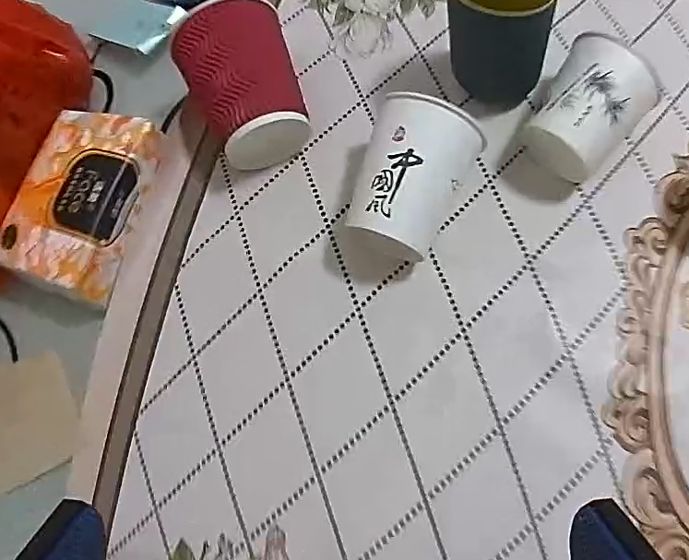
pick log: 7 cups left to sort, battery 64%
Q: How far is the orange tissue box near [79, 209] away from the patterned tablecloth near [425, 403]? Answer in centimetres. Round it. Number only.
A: 27
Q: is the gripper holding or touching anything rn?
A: No, the gripper is open with nothing between its fingers.
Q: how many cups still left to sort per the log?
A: 7 cups
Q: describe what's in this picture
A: Several cups sit on a table with a patterned cloth, with an orange packet and other items off to the left and two dark gripper tips at the bottom corners.
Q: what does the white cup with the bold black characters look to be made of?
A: It looks like paper.
